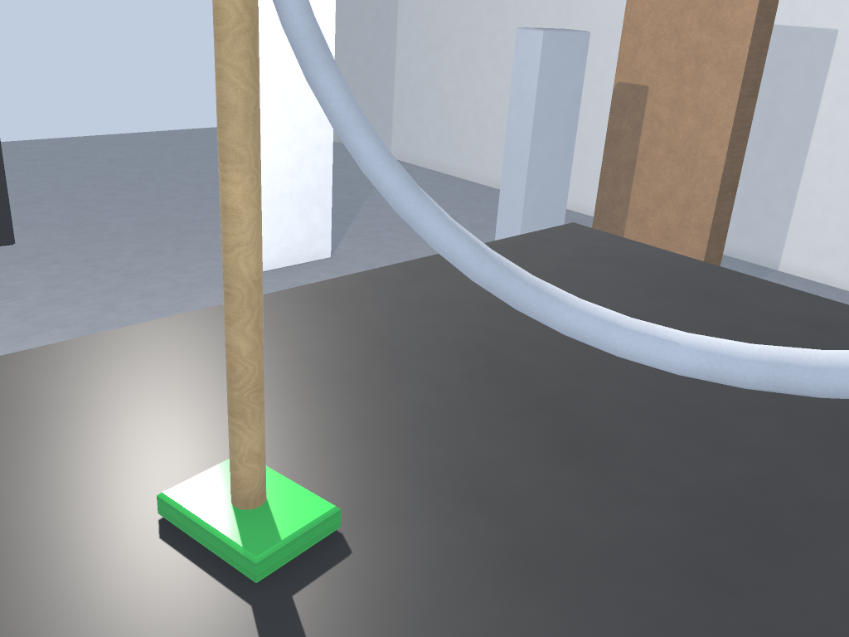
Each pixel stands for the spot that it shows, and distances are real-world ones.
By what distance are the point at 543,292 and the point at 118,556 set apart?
251 millimetres

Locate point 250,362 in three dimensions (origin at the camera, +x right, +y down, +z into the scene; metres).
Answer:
(-0.079, 0.020, 0.356)

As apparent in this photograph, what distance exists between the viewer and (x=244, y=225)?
0.331 m

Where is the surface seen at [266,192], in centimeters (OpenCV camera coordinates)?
(-52.3, -41.9, 259.4)

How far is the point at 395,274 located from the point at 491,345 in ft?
0.568

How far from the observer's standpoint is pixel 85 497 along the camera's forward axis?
1.349 ft

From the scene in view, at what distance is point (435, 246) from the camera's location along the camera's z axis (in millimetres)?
268

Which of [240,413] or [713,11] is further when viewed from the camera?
[713,11]

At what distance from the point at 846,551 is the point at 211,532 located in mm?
325

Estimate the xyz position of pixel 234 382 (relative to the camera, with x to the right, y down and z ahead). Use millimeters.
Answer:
(-87, 30, 360)

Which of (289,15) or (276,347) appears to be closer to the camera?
(289,15)

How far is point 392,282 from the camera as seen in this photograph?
2.434ft

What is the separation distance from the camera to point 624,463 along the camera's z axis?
475 millimetres

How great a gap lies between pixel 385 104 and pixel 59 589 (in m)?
4.450

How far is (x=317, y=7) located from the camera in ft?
8.202

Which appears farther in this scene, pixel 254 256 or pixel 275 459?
pixel 275 459

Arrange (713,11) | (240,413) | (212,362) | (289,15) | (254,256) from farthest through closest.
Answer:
1. (713,11)
2. (212,362)
3. (240,413)
4. (254,256)
5. (289,15)

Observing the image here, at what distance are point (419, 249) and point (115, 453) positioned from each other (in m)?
2.623

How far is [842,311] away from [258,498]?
0.610 metres

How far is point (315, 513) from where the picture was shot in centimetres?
38.7

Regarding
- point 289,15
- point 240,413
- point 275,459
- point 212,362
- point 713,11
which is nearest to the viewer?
point 289,15

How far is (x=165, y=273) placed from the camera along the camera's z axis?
2.622 metres

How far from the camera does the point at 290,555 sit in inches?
14.66
